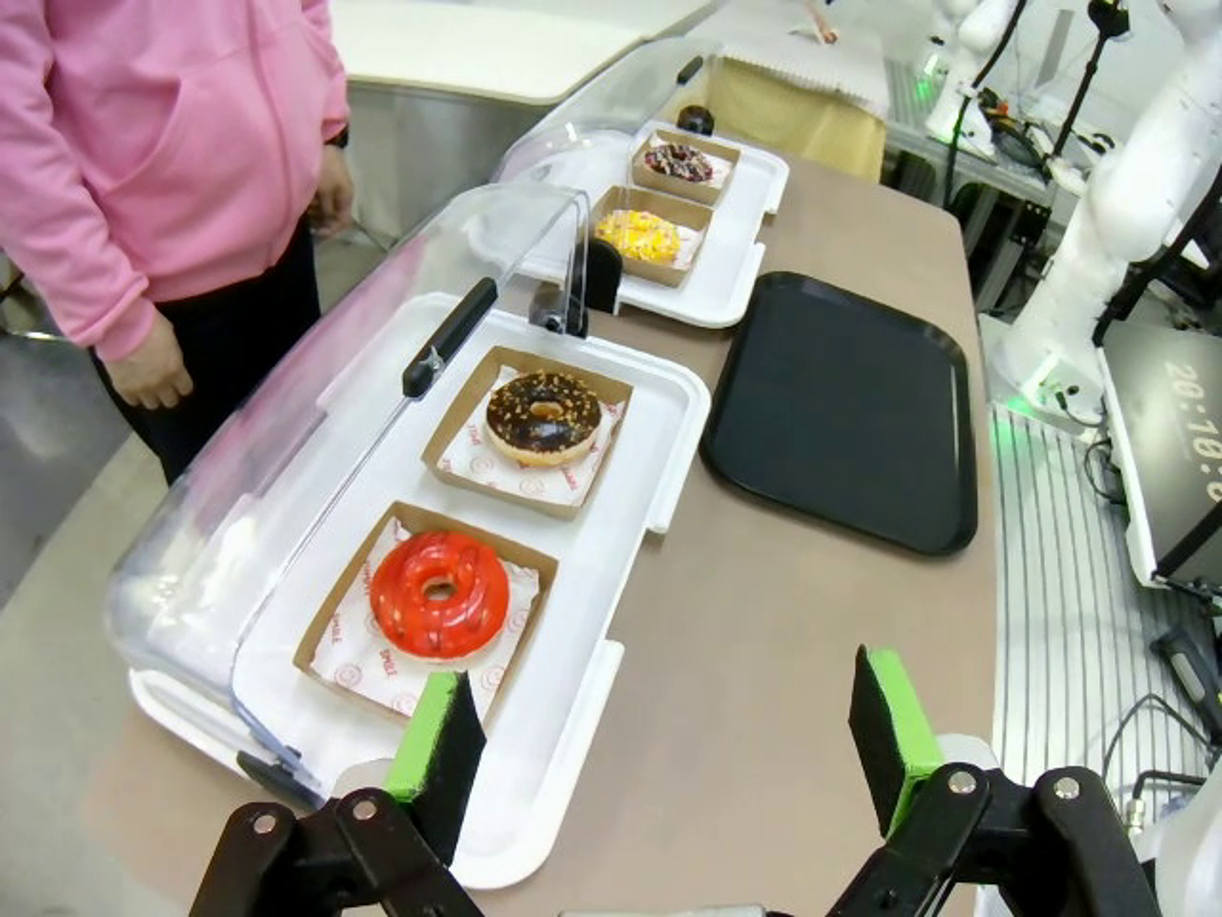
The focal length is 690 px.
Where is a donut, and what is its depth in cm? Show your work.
Pixel: (440, 591)
Opposite edges: (371, 596), (506, 596)
Span in pixels = 506 - 371 = 135 px
Real span ~ 9.0 cm
Distance = focal length * real span / span in pixels = 690 * 9.0 / 135 = 46.0 cm
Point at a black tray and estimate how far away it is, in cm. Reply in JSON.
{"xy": [842, 409], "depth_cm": 65.3}
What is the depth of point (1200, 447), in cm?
73.2
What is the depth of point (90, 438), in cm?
154.8
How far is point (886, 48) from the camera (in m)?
2.095
